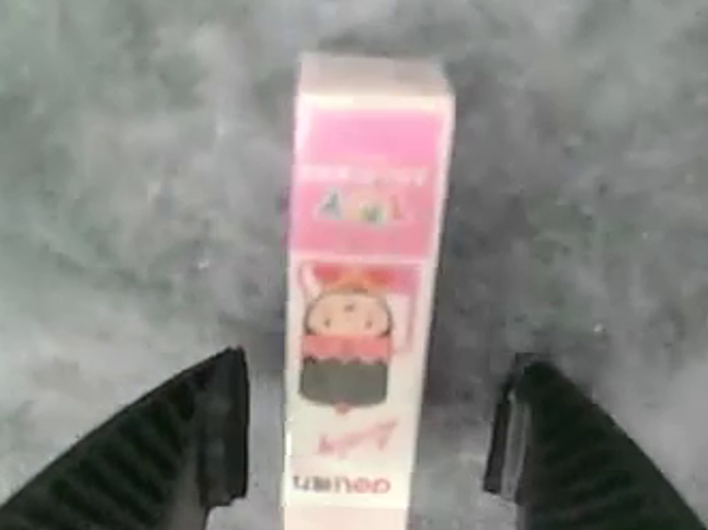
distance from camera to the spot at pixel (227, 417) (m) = 0.114
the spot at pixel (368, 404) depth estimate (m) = 0.118
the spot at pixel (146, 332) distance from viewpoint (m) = 0.127
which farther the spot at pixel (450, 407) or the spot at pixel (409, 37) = spot at pixel (450, 407)
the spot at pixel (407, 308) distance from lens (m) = 0.111
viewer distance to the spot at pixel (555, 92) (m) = 0.109
